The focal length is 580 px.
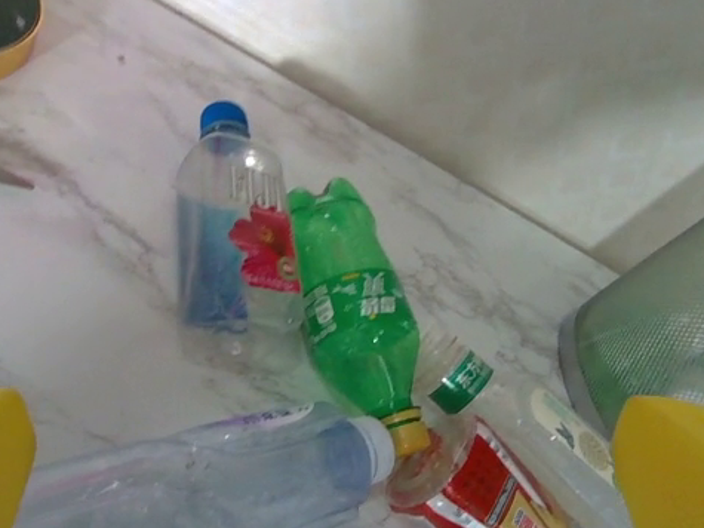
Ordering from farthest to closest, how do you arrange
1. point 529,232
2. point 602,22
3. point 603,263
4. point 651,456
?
point 603,263 → point 529,232 → point 602,22 → point 651,456

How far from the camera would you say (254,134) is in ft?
1.395

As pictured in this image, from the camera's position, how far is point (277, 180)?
32.7 cm

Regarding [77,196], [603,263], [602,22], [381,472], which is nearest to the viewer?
[381,472]

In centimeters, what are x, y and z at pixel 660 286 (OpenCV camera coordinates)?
(23.1, 1.7, 44.9)

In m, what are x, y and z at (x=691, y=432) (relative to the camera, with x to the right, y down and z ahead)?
(0.046, 0.023, 0.081)

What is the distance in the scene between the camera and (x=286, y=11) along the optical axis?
461 millimetres

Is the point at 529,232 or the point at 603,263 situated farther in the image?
the point at 603,263

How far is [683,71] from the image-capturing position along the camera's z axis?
49.9 cm

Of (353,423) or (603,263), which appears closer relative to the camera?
(353,423)

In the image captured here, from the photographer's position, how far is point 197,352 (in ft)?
0.974

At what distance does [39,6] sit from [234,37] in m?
0.172

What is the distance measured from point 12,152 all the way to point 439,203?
34.8cm

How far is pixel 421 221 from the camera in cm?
49.1

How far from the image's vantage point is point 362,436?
27.1 centimetres

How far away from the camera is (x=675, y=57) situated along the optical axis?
1.600 ft

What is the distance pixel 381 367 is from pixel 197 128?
20.9cm

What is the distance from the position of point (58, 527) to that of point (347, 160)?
35.5 cm

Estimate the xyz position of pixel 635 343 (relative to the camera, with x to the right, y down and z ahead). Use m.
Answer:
(0.209, 0.059, 0.443)

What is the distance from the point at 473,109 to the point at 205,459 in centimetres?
41.5

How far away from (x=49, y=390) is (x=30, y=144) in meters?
0.142

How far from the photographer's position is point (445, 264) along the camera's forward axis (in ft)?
1.561

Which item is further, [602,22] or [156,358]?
[602,22]
